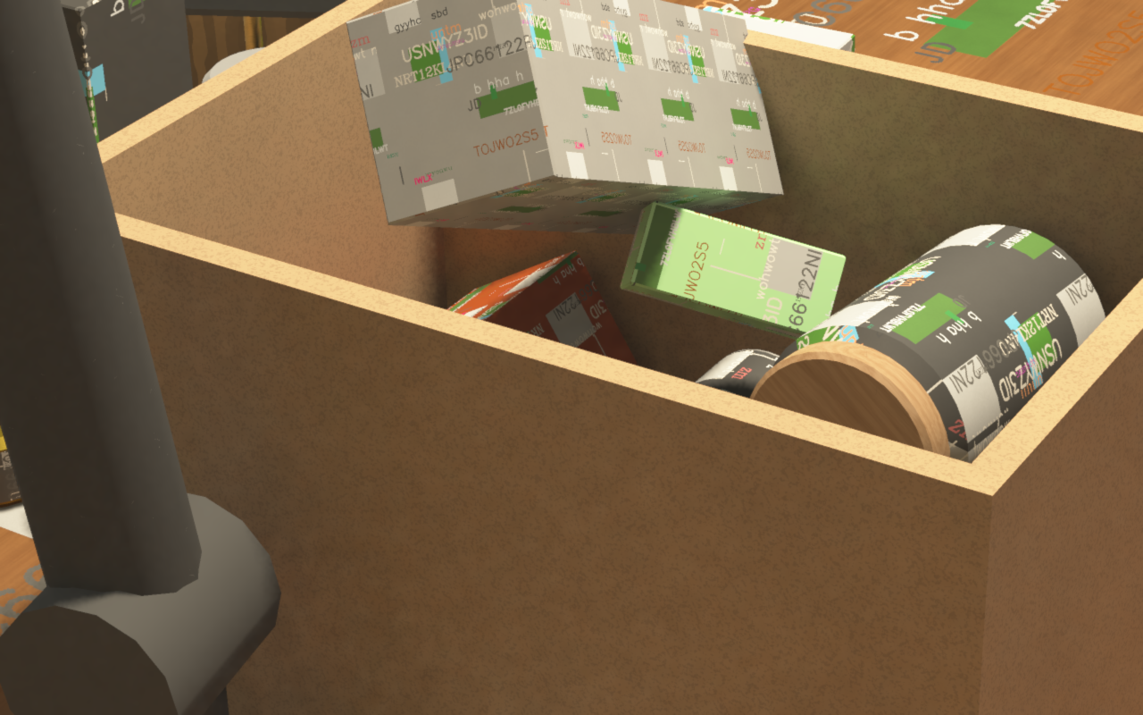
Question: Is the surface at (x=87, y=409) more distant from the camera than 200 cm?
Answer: no

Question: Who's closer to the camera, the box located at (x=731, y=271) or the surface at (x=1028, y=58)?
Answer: the box located at (x=731, y=271)

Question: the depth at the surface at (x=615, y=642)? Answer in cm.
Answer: 89.3 cm

